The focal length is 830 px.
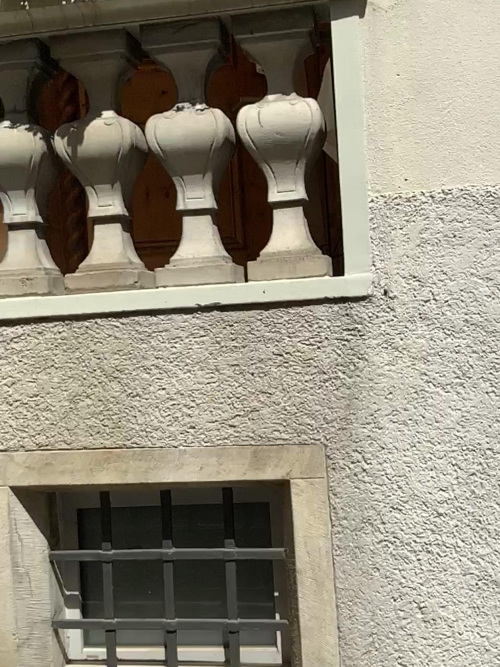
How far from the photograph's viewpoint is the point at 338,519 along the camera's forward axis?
2310 millimetres

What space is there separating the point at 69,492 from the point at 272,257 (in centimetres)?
96

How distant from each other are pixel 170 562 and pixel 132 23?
63.3 inches

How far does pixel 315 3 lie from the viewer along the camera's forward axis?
2.30 meters

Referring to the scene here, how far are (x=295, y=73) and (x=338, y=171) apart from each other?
1.14 feet

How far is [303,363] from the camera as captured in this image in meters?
2.34

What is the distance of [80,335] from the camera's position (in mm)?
2468

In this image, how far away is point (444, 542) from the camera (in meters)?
2.25

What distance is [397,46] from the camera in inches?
89.2

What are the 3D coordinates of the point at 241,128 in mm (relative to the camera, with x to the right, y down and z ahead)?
(-25, -588, 2383)

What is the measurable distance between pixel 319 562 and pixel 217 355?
64 centimetres

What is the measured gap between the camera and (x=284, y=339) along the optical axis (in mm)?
2348

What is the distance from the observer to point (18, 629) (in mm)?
2517

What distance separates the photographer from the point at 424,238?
2.26m

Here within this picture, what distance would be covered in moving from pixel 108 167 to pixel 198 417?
0.77 m

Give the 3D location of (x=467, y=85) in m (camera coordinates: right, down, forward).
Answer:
(0.59, -0.67, 2.23)

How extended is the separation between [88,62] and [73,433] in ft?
3.60

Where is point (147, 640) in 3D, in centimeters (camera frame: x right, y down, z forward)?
(-32, 95, 263)
